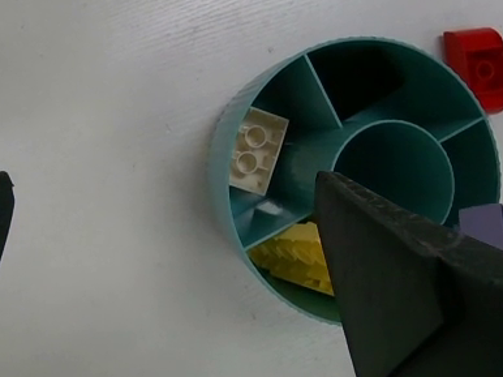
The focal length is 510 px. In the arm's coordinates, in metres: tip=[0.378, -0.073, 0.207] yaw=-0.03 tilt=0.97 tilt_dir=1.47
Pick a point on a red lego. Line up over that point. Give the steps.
Red lego: pixel (476, 51)
Where the gripper would land: (142, 173)
Gap right in the image ≈ 0.227 m
Gap up in the image ≈ 0.080 m
Image right, in the arm's axes = (cos(yaw), sin(yaw)) = (cos(-0.03), sin(-0.03)) = (1.000, -0.030)
Image up, in the arm's axes = (-sin(yaw), cos(yaw)) = (0.030, 1.000)
Move = gap right · image right + gap up · image up = 0.227 · (1.000, -0.030) + 0.080 · (0.030, 1.000) = (0.229, 0.073) m
Goal = tip + move = (0.378, -0.073) + (0.229, 0.073) = (0.607, 0.000) m
Length of the move = √(0.229² + 0.073²) = 0.240 m
Already lined up (within 0.02 m)? 0.240 ≥ 0.02, so no
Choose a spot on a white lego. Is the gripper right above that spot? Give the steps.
White lego: pixel (261, 133)
Where the gripper would land: (142, 173)
Gap right in the image ≈ 0.068 m
Gap up in the image ≈ 0.023 m
Image right, in the arm's axes = (cos(yaw), sin(yaw)) = (cos(-0.03), sin(-0.03)) = (1.000, -0.030)
Image up, in the arm's axes = (-sin(yaw), cos(yaw)) = (0.030, 1.000)
Move = gap right · image right + gap up · image up = 0.068 · (1.000, -0.030) + 0.023 · (0.030, 1.000) = (0.069, 0.021) m
Goal = tip + move = (0.378, -0.073) + (0.069, 0.021) = (0.447, -0.052) m
Length of the move = √(0.069² + 0.021²) = 0.072 m
Lined up (within 0.02 m)? 0.072 ≥ 0.02, so no
